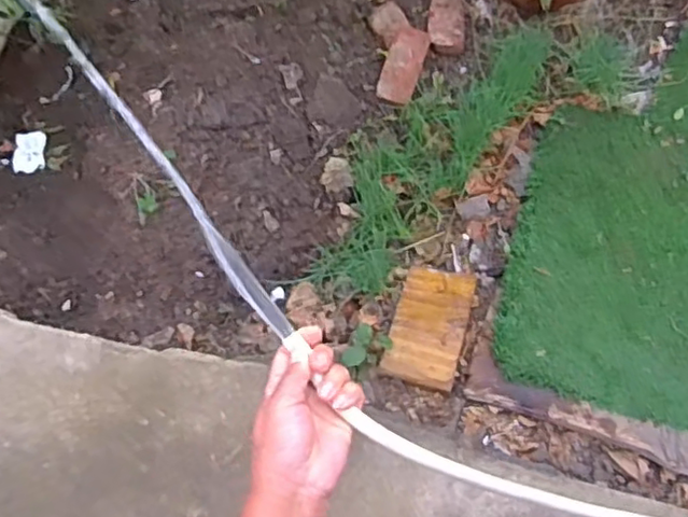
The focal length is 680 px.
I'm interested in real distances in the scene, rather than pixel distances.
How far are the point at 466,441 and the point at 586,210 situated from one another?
0.718 m

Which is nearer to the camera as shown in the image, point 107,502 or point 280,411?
point 280,411

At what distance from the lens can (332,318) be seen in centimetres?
177.5

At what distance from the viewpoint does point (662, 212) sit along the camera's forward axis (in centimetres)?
178.9

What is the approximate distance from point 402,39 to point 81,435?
136.3cm

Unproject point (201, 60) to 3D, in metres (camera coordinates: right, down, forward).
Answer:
(-0.386, -0.540, 1.952)

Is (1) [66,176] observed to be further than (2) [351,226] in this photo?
Yes

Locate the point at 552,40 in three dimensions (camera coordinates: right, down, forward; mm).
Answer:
(631, -655, 2058)

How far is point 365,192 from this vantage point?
6.101 ft

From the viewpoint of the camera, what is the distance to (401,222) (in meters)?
1.877

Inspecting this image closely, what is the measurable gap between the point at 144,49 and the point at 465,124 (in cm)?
101.6

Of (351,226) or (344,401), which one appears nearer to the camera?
(344,401)

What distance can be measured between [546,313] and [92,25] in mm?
1643

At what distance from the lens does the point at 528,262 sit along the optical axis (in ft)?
5.660

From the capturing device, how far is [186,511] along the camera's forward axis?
5.088 feet

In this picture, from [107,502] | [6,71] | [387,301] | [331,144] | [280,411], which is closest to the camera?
[280,411]

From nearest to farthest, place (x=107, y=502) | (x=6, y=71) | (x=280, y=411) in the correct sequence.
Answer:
1. (x=280, y=411)
2. (x=107, y=502)
3. (x=6, y=71)

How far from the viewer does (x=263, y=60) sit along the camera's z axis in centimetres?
195.6

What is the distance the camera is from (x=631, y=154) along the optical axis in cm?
188.9

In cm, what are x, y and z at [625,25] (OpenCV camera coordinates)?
(88.3, -73.0, 212.9)

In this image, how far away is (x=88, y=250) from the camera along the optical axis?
1.951 metres

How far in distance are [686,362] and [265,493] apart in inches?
55.63

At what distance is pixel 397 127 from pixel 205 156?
0.540 meters
